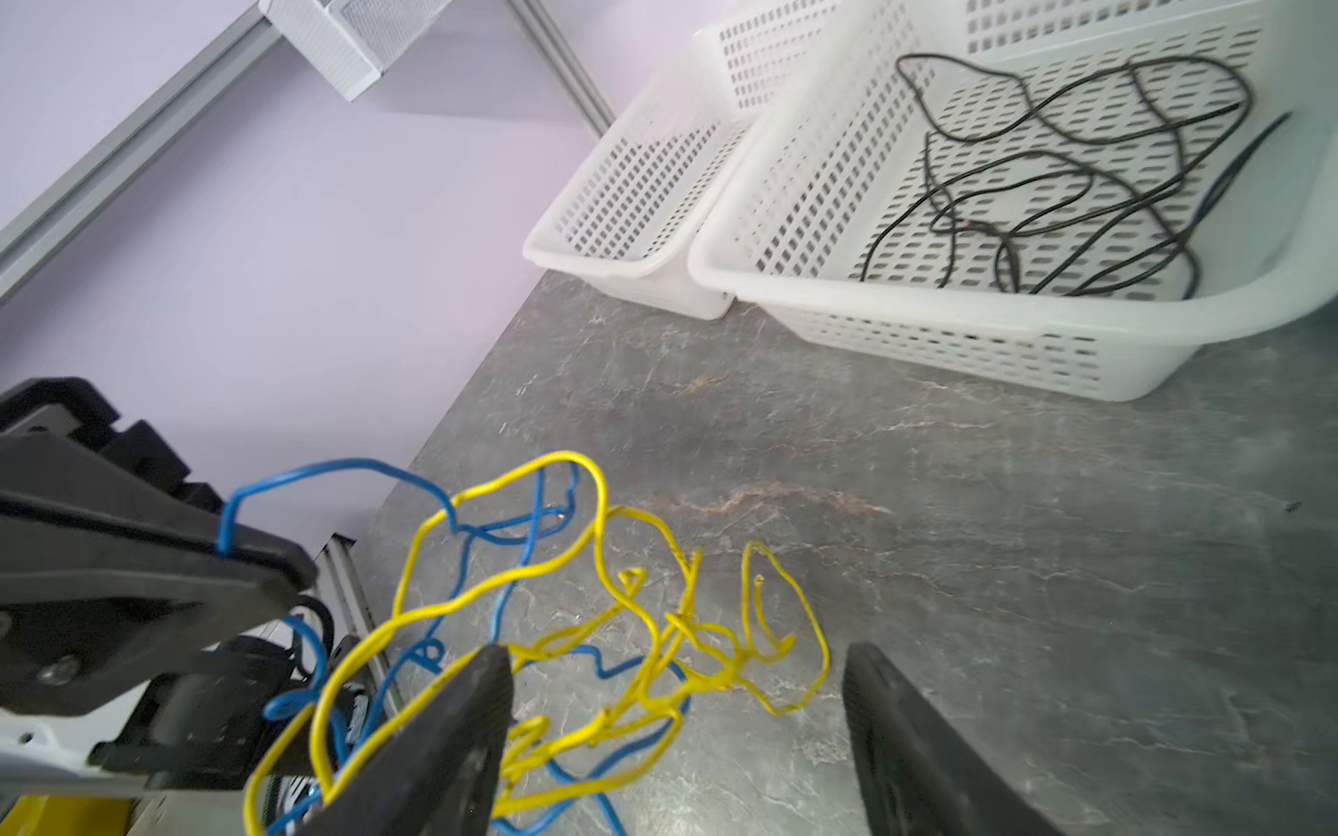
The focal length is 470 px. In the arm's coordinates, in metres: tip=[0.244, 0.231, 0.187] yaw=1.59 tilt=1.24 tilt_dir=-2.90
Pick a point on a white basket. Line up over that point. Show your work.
White basket: pixel (824, 181)
Going straight down, the gripper lands at: (891, 754)
Error right in the picture ≈ 0.062 m (measured parallel to the ground, though from here the point appears left of the landing spot)
Error up in the picture ≈ 0.324 m
Picture right, in the arm's axes = (cos(yaw), sin(yaw)) = (cos(1.59), sin(1.59)) = (-0.019, 1.000)
Picture up, in the arm's axes = (-sin(yaw), cos(yaw)) = (-1.000, -0.019)
Move = error right × picture right + error up × picture up = 0.062 × (-0.019, 1.000) + 0.324 × (-1.000, -0.019) = (-0.325, 0.056) m
Target = tip + move = (0.244, 0.231) + (-0.325, 0.056) = (-0.081, 0.287) m
Distance to move = √((-0.325)² + 0.056²) = 0.330 m
Already lined up (within 0.02 m)? 0.330 ≥ 0.02, so no
